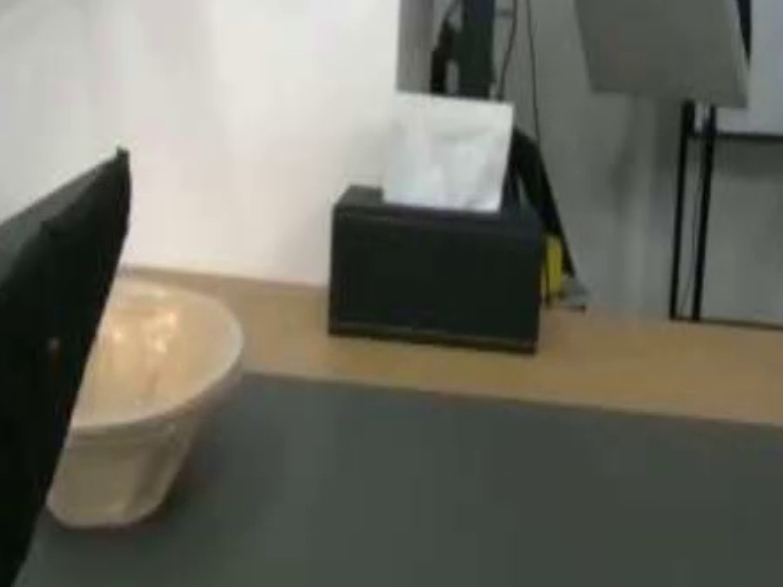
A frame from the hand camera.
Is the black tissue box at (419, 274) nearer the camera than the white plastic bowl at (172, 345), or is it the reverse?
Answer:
the white plastic bowl
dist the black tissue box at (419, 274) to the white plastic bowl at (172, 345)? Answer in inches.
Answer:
about 10.7 in
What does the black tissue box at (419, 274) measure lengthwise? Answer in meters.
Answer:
about 0.196 m
